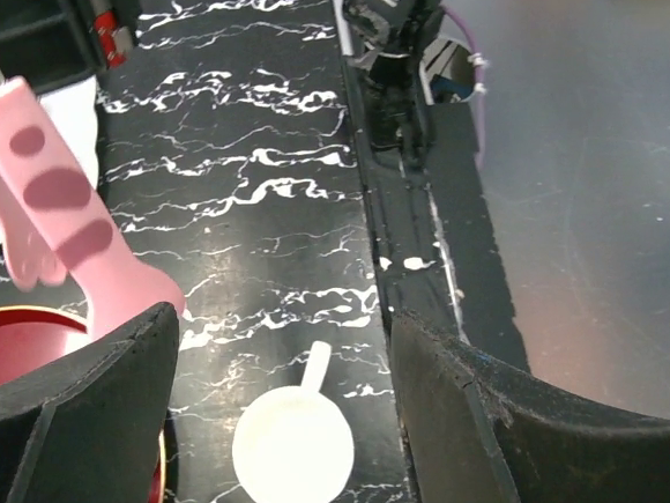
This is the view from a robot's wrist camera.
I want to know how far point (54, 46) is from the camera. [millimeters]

179 mm

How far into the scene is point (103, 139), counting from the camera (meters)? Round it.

0.54 m

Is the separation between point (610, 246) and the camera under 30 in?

yes

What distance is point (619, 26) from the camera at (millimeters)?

611 mm

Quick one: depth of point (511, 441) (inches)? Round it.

3 in

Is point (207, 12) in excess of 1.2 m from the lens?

no

